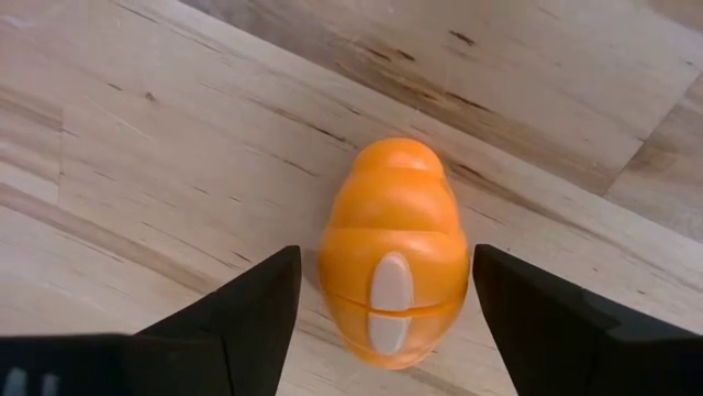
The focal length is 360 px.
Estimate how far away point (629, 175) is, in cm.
10.0
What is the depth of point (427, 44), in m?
0.094
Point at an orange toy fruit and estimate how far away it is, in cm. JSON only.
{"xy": [393, 256], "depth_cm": 8.7}
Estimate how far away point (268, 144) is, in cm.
11.2
